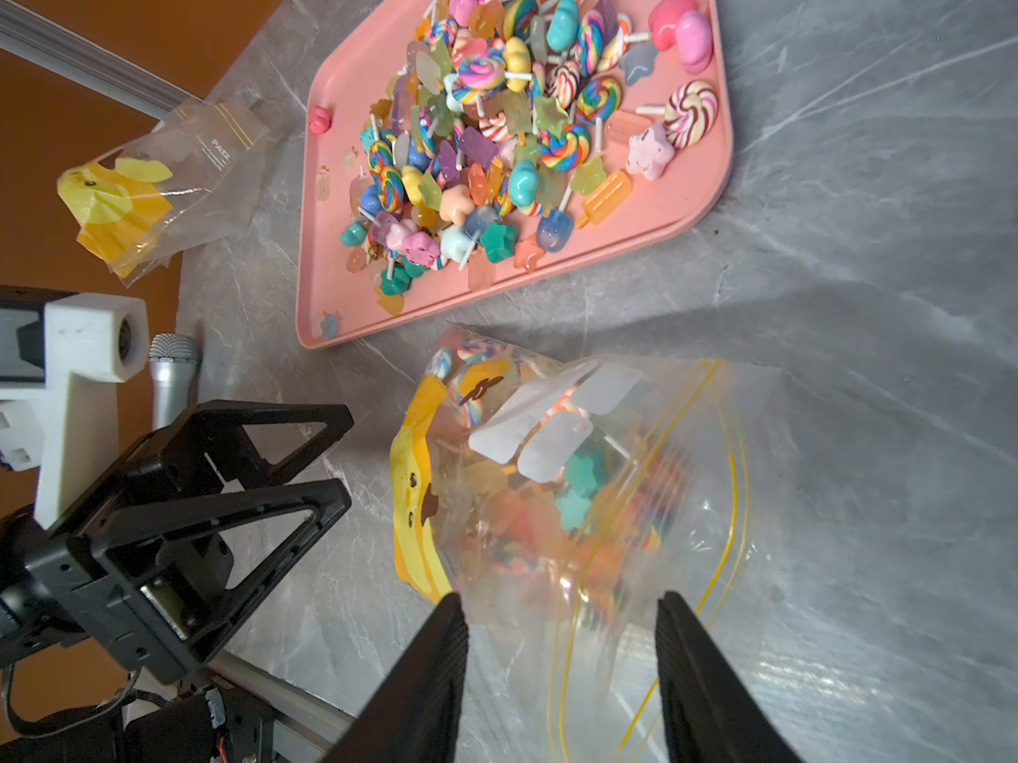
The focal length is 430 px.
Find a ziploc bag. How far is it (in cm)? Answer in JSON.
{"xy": [168, 194], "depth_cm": 43.4}
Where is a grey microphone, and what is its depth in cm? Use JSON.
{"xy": [173, 348], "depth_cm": 52.6}
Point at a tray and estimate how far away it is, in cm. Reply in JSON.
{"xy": [342, 313], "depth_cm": 36.8}
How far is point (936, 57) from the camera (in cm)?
16.1
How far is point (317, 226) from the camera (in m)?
0.410
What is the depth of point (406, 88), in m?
0.295
